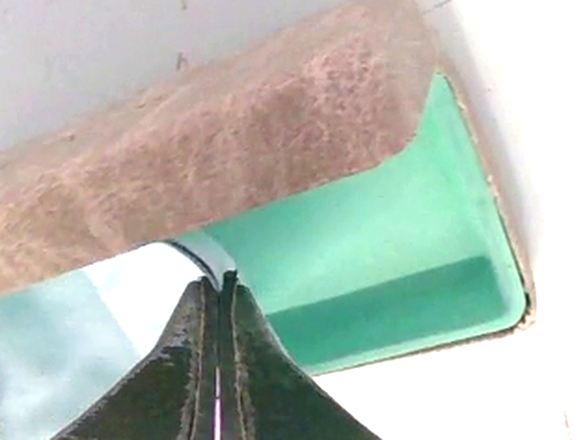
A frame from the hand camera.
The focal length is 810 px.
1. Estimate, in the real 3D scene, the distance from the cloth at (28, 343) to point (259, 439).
13.0 cm.
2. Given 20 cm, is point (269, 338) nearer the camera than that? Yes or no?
Yes.
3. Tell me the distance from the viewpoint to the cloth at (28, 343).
19.3 cm.
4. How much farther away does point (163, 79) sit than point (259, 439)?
12.9 cm.
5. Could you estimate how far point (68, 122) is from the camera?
21.9 cm.
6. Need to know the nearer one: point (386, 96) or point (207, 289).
Point (386, 96).
